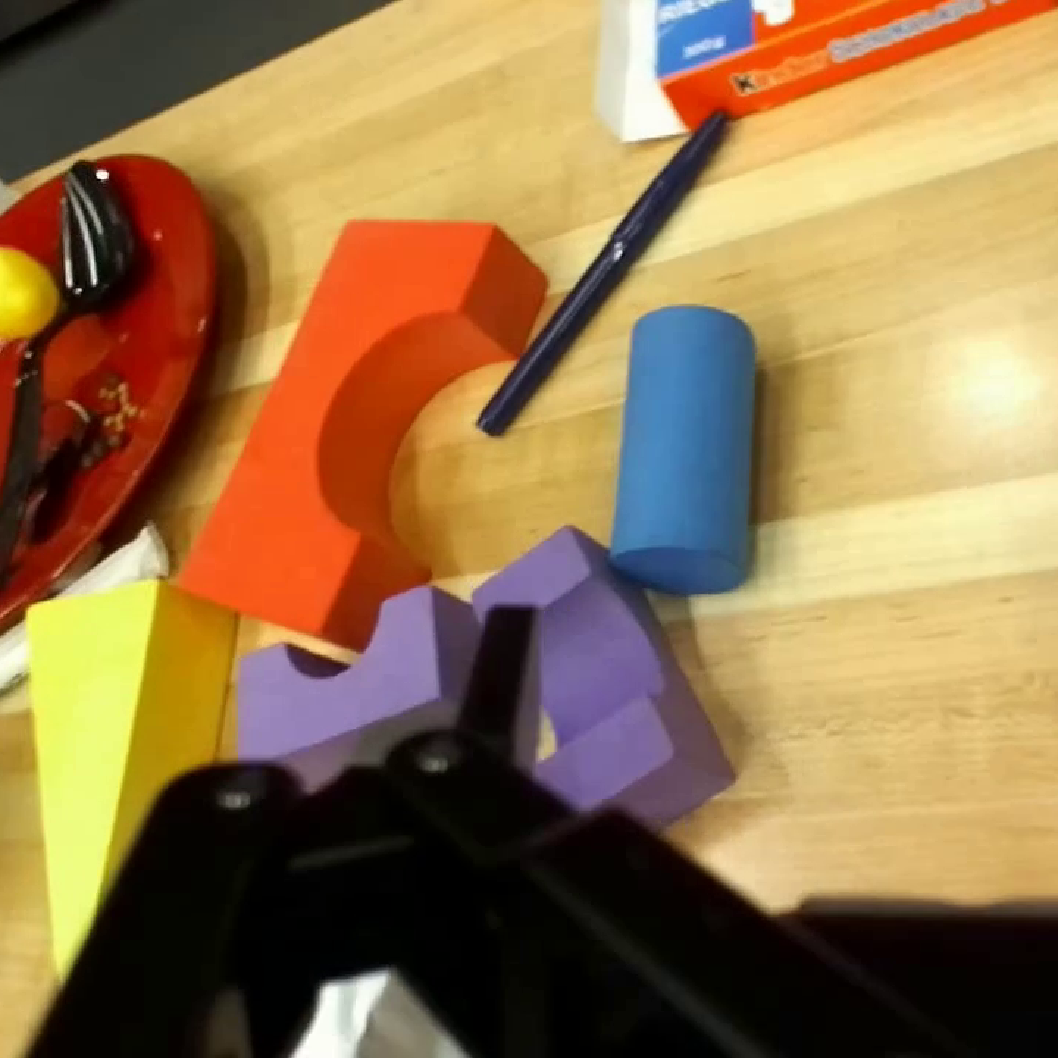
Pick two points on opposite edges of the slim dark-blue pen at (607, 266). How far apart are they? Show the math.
Physical size ≈ 14.0 cm
Edge pixels: (483, 430), (725, 114)
Size in the image = √((725 − 483)² + (430 − 114)²) = 398 px
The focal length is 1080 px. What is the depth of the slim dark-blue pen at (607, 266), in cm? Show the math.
Depth = focal length × physical size / size in the image = 1080 × 14.0 / 398 = 38.0 cm
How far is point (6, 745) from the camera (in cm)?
45.2
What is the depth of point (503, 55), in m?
0.465
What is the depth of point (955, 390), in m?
0.305
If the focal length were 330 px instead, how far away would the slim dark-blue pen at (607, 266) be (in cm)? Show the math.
Depth = focal length × physical size / size in the image = 330 × 14.0 / 398 = 11.6 cm
